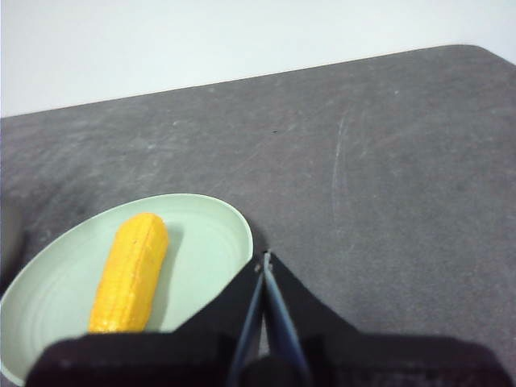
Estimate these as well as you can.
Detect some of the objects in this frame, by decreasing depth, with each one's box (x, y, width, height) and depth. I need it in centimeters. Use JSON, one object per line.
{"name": "dark gray object", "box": [2, 46, 514, 331], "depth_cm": 36.2}
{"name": "light green plate", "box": [1, 194, 251, 191], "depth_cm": 30.3}
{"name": "yellow toy corn", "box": [89, 213, 80, 120], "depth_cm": 25.1}

